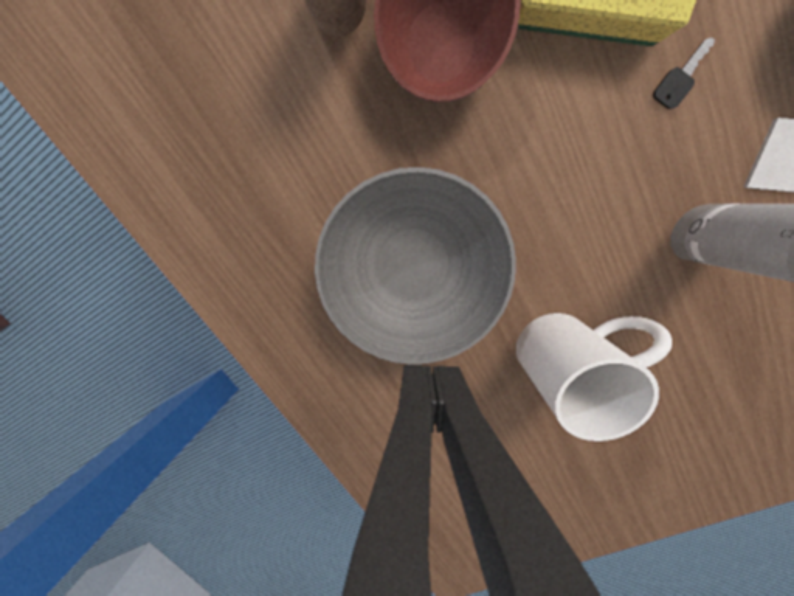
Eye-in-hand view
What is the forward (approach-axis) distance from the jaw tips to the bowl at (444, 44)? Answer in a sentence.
To be level with the bowl at (444, 44), the gripper must still advance 17.9 centimetres.
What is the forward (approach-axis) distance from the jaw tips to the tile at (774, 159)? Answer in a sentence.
To be level with the tile at (774, 159), the gripper must still advance 16.8 centimetres.
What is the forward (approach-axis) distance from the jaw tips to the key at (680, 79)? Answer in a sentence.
To be level with the key at (680, 79), the gripper must still advance 17.2 centimetres.
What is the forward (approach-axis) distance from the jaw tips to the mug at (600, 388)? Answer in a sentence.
To be level with the mug at (600, 388), the gripper must still advance 12.8 centimetres.
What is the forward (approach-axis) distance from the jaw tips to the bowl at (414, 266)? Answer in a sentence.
To be level with the bowl at (414, 266), the gripper must still advance 17.6 centimetres.
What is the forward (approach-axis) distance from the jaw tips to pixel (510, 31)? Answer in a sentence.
To be level with pixel (510, 31), the gripper must still advance 14.4 centimetres.
